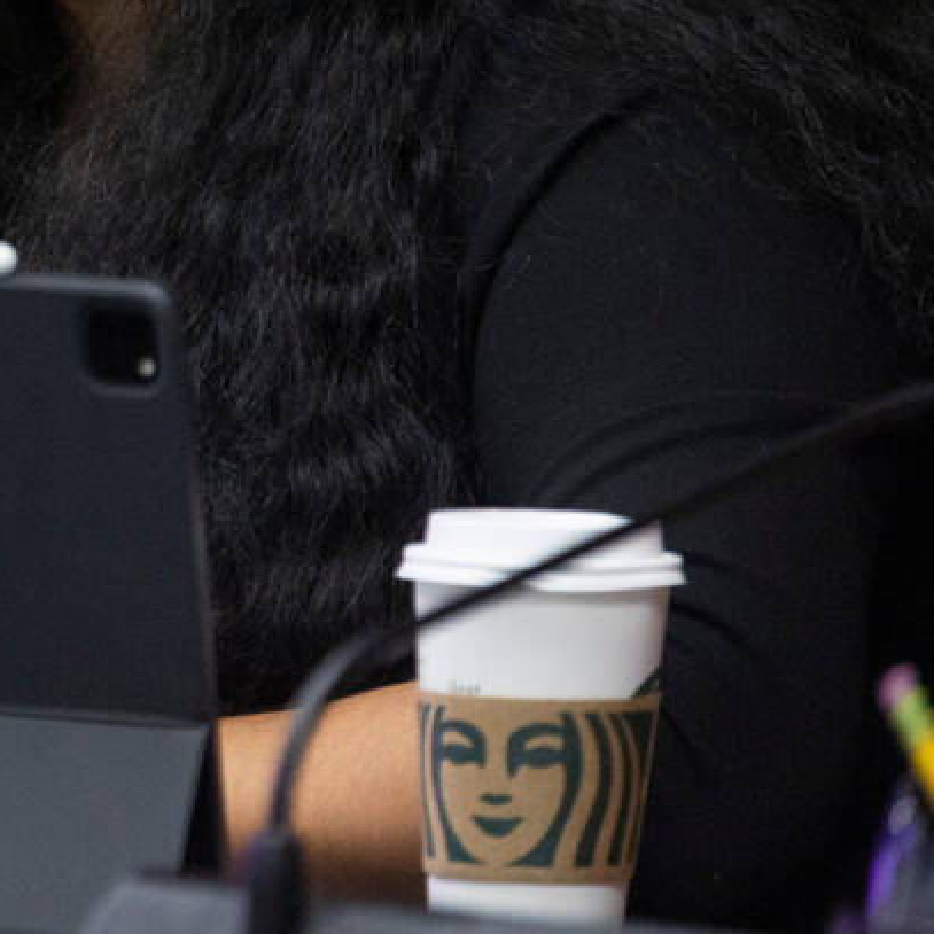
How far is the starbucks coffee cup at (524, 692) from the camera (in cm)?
457.6
